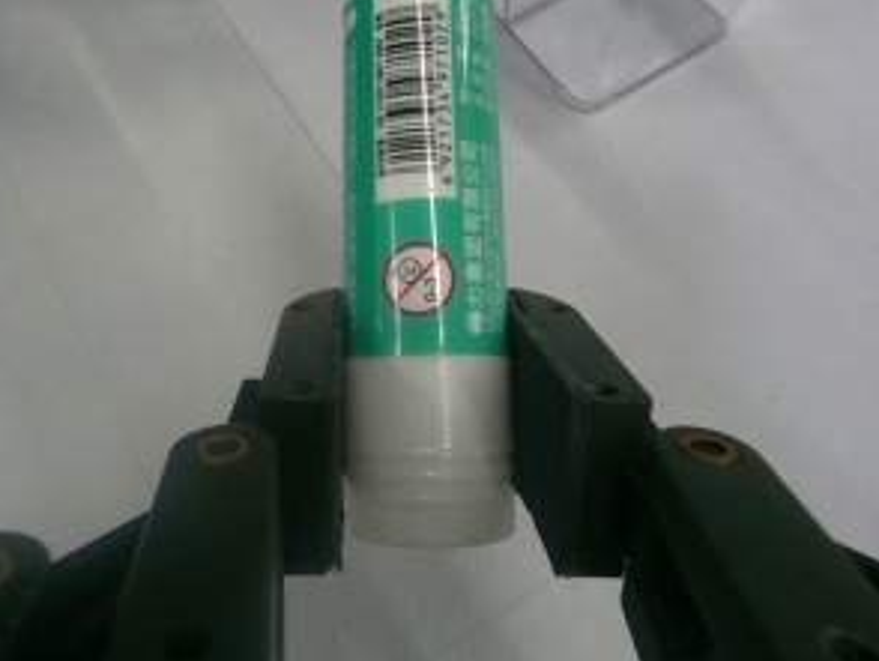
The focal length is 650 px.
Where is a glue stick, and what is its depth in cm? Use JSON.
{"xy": [426, 363], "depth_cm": 8.7}
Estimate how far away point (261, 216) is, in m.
0.20
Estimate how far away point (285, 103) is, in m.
0.21
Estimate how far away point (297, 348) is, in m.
0.08
